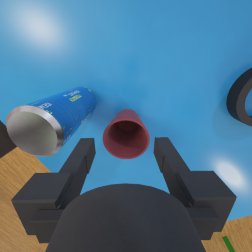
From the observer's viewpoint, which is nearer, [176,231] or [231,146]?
[176,231]

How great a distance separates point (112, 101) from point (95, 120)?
52 mm

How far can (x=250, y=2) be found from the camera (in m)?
0.176

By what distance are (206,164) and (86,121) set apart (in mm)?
275

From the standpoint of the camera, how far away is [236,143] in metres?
0.264

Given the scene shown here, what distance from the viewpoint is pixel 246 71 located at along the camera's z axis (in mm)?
209

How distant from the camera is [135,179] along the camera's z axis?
12.32 inches

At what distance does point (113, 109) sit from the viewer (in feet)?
0.802

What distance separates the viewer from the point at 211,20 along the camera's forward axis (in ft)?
0.609

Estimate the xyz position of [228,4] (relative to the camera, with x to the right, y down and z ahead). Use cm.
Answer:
(14.0, -16.6, 17.8)

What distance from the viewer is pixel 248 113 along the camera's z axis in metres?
0.238

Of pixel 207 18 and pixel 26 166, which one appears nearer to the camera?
pixel 207 18

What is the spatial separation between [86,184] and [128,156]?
0.636 ft

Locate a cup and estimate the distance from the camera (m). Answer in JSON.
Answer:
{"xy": [126, 136], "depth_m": 0.242}

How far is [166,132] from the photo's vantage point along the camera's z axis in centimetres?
26.0

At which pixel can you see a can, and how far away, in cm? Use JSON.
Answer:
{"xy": [50, 120], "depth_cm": 11.3}

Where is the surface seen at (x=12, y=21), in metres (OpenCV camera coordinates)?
(-0.169, -0.157, 0.195)

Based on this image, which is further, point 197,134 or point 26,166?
point 26,166

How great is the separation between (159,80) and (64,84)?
0.547ft
